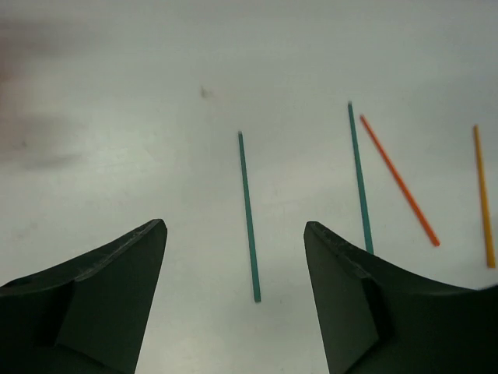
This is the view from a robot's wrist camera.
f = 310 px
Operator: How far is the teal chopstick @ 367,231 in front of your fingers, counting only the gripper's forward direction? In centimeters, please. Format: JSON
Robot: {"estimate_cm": 11.1}
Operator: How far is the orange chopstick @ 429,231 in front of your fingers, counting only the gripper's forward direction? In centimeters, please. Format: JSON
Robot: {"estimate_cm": 11.9}
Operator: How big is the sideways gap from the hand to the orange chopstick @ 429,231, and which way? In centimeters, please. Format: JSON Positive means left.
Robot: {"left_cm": -23.3}
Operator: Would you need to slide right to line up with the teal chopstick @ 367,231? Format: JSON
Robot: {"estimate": true}
